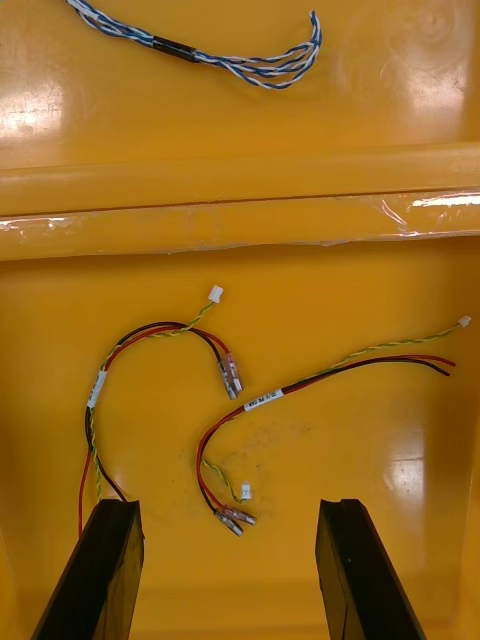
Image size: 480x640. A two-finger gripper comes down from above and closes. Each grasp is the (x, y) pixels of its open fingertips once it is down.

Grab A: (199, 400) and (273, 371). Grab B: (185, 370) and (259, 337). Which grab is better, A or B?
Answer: A

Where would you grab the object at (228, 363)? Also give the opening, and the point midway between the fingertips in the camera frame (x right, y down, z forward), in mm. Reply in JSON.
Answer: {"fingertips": [[191, 406], [282, 364]], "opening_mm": 57, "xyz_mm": [3, 37, 223]}

